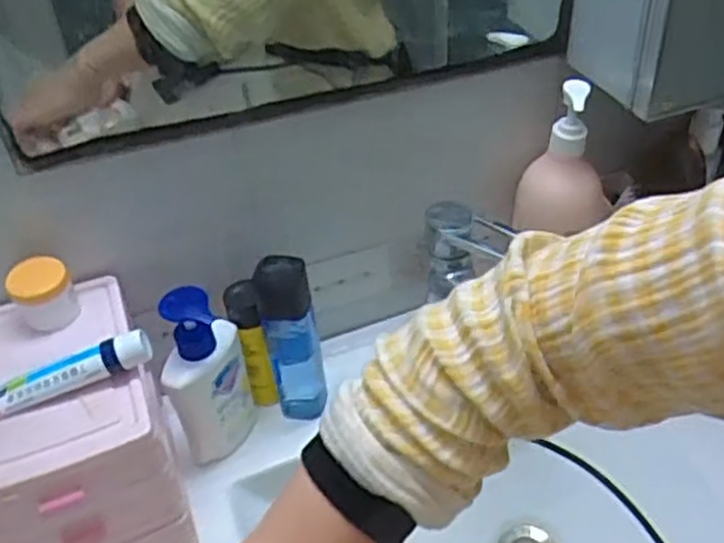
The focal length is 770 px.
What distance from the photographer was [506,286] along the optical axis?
35.2 cm

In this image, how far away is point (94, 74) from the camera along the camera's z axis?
863 mm

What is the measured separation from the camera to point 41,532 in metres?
0.538

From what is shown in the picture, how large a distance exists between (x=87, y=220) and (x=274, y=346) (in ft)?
0.586

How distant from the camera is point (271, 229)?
0.664 m

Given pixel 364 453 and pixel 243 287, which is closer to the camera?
pixel 364 453

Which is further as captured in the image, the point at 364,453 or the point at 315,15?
the point at 315,15

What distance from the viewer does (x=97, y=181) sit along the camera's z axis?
576 millimetres

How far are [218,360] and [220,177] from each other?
0.470ft

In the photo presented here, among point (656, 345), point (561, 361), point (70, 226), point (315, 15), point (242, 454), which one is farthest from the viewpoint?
point (315, 15)

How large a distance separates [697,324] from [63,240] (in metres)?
0.475

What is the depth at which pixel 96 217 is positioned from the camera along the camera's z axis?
59.9 centimetres

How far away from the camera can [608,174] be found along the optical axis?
2.565 ft

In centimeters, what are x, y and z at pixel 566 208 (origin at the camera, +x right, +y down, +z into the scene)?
(17.9, -5.5, 65.6)

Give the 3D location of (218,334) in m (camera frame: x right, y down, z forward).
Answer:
(-0.117, 0.052, 0.650)

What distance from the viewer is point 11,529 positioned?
0.528m

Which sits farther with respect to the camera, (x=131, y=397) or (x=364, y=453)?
(x=131, y=397)

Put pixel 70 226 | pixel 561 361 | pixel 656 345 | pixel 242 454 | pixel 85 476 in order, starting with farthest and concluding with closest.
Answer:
pixel 242 454 > pixel 70 226 > pixel 85 476 > pixel 561 361 > pixel 656 345

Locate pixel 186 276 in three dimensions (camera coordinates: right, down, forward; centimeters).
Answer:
(-14.6, 0.4, 66.4)

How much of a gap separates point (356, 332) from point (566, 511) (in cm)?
26.7

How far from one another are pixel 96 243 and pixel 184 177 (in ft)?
0.293

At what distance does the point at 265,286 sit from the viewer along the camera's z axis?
616mm

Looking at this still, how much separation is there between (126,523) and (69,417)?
0.089 m
